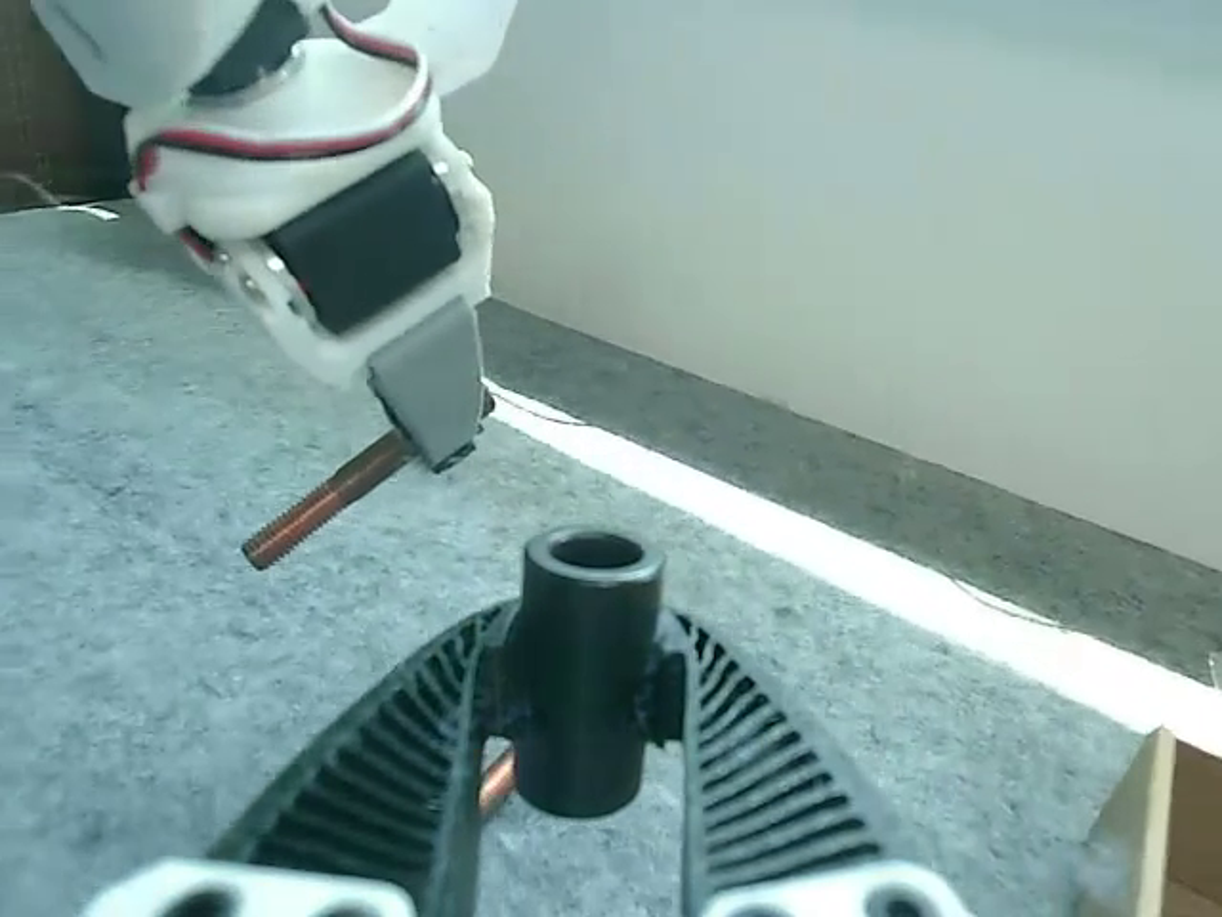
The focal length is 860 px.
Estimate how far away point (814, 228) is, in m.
0.462
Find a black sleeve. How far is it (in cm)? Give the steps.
Pixel: (583, 660)
Edges: (562, 817), (592, 530)
Size in pixels = √((592 - 562)² + (817 - 530)²) = 289 px
Actual size ≈ 4.0 cm
Distance from the camera = focal length × actual size / size in pixels = 860 × 4.0 / 289 = 11.9 cm
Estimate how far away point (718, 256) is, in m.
0.497
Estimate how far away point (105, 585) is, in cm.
30.6
